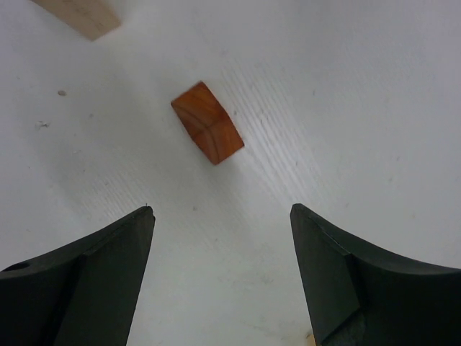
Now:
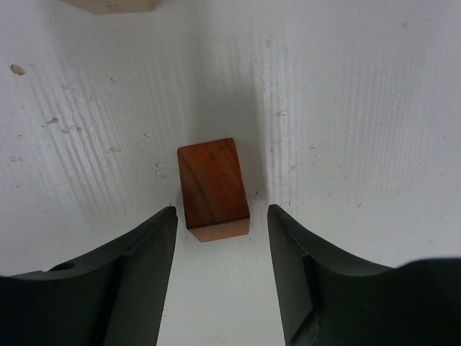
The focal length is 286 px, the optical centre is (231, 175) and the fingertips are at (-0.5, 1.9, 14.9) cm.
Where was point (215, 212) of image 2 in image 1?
[206, 122]
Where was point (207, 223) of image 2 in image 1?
[203, 129]
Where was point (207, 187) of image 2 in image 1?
[196, 111]
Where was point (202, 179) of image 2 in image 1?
[192, 111]
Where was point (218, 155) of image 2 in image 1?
[197, 93]
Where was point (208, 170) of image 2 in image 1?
[194, 104]
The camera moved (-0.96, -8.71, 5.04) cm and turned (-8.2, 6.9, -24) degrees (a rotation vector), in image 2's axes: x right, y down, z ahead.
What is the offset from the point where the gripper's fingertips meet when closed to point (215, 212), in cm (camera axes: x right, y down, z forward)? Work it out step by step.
In image 1: (206, 122)
Lens distortion: small
With the camera's turn undone = (206, 122) rotated by (8.2, -6.9, 24) degrees = (204, 65)
Parallax in y = 65 - 212 = -147 px
Pixels from centre = 65 - 175 = -110 px
Depth = (focal length * move down - pixels from centre * move ahead) / parallax = (286 * (-8.71) - (-110) * 5.04) / (-147) = (-2491.06 - (-554.4)) / (-147) = -1936.66 / (-147) = 13.2 cm
Right of the camera = (x - centre x) * depth / focal length = (215 - 231) * 13.2 / 286 = -0.7 cm
Down from the camera = (y - centre y) * depth / focal length = (212 - 175) * 13.2 / 286 = 1.7 cm
From the fingertips = (right, down, depth) - fingertips = (-0.7, 1.7, 13.2) - (-0.5, 1.9, 14.9) = (-0.2, -0.2, -1.7) cm
If I closed now, would that point be between the fingertips? maybe
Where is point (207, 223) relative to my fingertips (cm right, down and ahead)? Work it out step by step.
In image 1: (203, 129)
Lens distortion: small
With the camera's turn undone = (203, 129) rotated by (8.2, -6.9, 24) degrees = (198, 71)
Parallax in y = 71 - 223 = -152 px
Pixels from centre = 71 - 175 = -104 px
Depth = (focal length * move down - pixels from centre * move ahead) / parallax = (286 * (-8.71) - (-104) * 5.04) / (-152) = (-2491.06 - (-524.16)) / (-152) = -1966.9 / (-152) = 12.9 cm
Right of the camera = (x - centre x) * depth / focal length = (207 - 231) * 12.9 / 286 = -1.1 cm
Down from the camera = (y - centre y) * depth / focal length = (223 - 175) * 12.9 / 286 = 2.2 cm
From the fingertips = (right, down, depth) - fingertips = (-1.1, 2.2, 12.9) - (-0.5, 1.9, 14.9) = (-0.6, 0.3, -2.0) cm
If I closed now, would that point be between the fingertips? maybe
